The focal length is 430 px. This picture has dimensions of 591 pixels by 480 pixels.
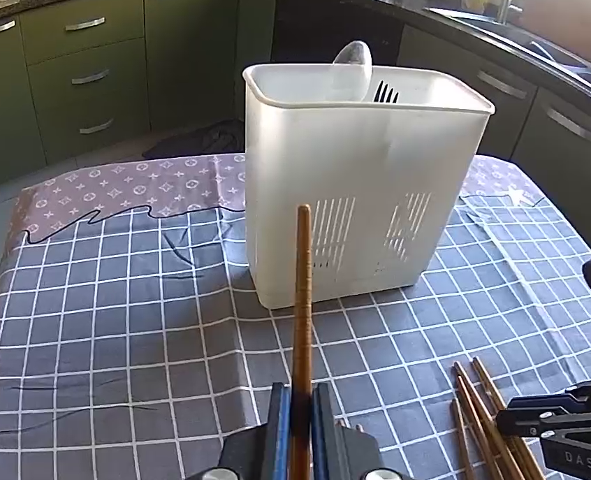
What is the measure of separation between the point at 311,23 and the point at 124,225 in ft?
3.81

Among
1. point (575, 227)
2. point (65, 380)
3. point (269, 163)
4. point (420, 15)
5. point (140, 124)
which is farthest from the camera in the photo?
point (140, 124)

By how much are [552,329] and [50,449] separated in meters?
0.38

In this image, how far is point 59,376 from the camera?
0.24 meters

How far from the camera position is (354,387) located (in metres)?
0.26

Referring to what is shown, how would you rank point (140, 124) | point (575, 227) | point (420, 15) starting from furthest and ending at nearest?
point (140, 124), point (420, 15), point (575, 227)

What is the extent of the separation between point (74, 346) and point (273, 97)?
20.8 centimetres

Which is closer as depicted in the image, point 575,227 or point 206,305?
point 206,305

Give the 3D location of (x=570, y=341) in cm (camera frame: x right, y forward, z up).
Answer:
(23.2, 30.2, -7.9)

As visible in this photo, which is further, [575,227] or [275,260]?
[575,227]

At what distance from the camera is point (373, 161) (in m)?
0.23

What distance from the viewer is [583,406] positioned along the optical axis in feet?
0.65

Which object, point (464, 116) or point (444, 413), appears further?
point (444, 413)

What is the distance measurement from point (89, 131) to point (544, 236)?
1653 millimetres

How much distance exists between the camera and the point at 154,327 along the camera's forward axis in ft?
0.92

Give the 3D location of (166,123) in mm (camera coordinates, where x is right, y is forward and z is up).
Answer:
(-556, 1772, 517)

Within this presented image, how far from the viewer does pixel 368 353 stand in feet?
0.92

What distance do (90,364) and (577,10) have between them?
4.800 feet

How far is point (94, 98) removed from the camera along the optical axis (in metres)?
1.49

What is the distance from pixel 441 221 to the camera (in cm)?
28.4

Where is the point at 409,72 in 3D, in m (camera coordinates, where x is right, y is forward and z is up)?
(0.074, 0.263, 0.112)

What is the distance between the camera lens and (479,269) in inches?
14.01

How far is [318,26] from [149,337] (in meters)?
1.24
